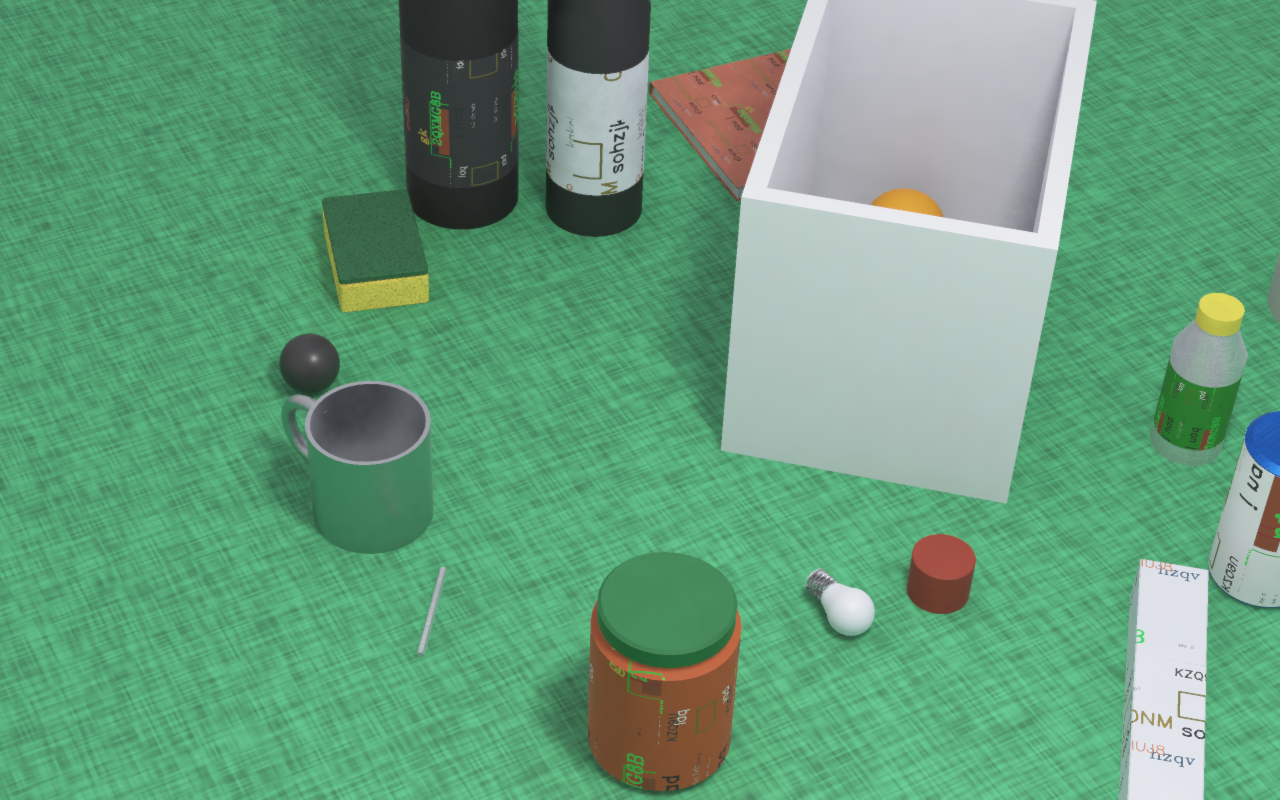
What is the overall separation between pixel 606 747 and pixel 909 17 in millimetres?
613

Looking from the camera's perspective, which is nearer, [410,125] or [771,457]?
[771,457]

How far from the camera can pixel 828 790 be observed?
1351 mm

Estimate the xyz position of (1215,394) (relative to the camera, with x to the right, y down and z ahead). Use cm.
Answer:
(39.1, -0.4, 153.1)

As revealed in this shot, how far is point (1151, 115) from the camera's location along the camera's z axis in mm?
1897

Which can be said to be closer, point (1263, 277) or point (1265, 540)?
point (1265, 540)

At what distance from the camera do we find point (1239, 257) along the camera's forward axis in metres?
1.755

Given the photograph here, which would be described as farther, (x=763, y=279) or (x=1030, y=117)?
(x=1030, y=117)

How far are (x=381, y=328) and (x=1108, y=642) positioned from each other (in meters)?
0.573

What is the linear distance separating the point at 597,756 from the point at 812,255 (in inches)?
13.66

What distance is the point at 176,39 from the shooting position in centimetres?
193.1

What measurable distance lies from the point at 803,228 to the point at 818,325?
0.078m

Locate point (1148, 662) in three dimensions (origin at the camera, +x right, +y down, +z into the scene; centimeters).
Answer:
(31.3, 16.2, 138.5)

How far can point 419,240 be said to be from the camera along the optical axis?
5.516 feet

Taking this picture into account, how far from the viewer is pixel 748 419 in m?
1.545

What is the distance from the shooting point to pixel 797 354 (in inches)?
58.96

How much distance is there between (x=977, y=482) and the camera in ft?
5.035

